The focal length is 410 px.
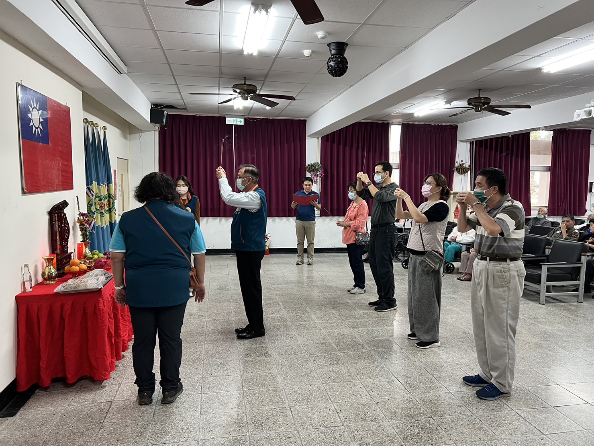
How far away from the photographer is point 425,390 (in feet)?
9.21

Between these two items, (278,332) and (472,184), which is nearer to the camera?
(278,332)

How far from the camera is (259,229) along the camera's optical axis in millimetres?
3500

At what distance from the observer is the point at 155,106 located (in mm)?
7348

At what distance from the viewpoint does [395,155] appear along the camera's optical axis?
904cm

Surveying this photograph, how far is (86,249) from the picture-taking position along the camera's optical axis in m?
3.83

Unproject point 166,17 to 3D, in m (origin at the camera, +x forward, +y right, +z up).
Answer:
(3.50, -1.11, 1.76)

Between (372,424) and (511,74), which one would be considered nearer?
(372,424)

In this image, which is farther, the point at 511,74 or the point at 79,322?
the point at 511,74

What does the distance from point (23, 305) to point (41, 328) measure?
0.65 ft

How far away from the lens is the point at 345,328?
158 inches

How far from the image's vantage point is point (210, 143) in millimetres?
8320

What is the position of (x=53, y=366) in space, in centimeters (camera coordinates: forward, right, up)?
(280, -166, -98)

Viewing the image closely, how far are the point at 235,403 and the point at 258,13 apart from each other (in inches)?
118

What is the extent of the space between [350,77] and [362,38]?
1.37 m

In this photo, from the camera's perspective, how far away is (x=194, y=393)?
8.98 ft

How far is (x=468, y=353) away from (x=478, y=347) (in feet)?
2.26

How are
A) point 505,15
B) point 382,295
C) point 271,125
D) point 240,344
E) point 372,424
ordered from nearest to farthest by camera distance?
point 372,424 → point 505,15 → point 240,344 → point 382,295 → point 271,125

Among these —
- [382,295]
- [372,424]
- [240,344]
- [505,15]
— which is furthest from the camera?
[382,295]

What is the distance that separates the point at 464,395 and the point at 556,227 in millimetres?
4944

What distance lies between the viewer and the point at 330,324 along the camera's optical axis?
414cm

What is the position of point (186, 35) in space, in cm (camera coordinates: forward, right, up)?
(391, -105, 179)

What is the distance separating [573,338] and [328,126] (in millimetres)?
4727
